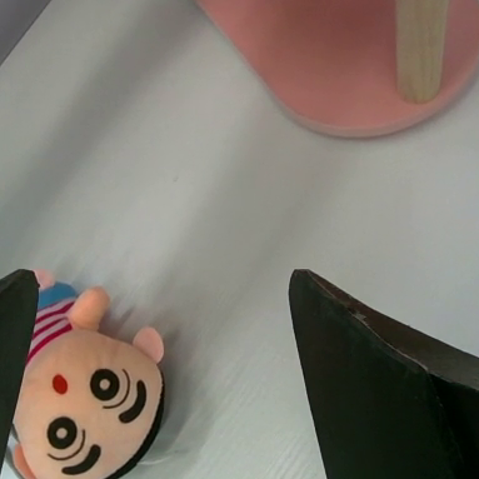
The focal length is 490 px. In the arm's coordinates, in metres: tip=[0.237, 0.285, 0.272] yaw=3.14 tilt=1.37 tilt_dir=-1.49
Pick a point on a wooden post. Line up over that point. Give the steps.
Wooden post: pixel (423, 21)
Going straight down, the gripper lands at: (303, 389)
Gap right in the picture ~ 0.121 m
Gap up in the picture ~ 0.196 m
Picture right, in the arm's axes = (cos(yaw), sin(yaw)) = (cos(3.14), sin(3.14)) = (-1.000, 0.002)
Picture up, in the arm's axes = (-sin(yaw), cos(yaw)) = (-0.002, -1.000)
Move = gap right * picture right + gap up * picture up = 0.121 * (-1.000, 0.002) + 0.196 * (-0.002, -1.000) = (-0.121, -0.196) m
New position = tip + move = (0.237, 0.285) + (-0.121, -0.196) = (0.116, 0.089) m
Distance to move = sqrt((-0.121)**2 + (-0.196)**2) = 0.230 m
Already lined up (within 0.02 m)? 0.230 >= 0.02, so no
